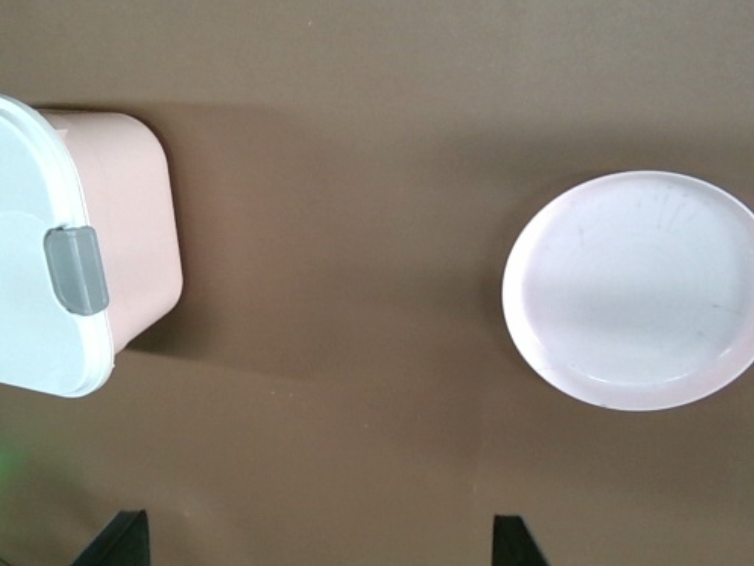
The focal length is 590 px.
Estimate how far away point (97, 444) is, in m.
0.74
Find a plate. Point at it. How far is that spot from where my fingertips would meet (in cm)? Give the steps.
Where the fingertips would meet: at (327, 529), depth ≈ 16.4 cm
Plate: at (642, 282), depth ≈ 42.8 cm
Ahead = object depth - fingertip depth = 42.8 - 16.4 = 26.4 cm
Right of the fingertips ≈ 21.4 cm
Down from the fingertips ≈ -8.5 cm
Distance = √(ahead² + right² + down²) = √(26.4² + 21.4² + (-8.5)²) = 35.0 cm
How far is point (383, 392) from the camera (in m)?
0.55
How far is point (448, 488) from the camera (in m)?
0.57
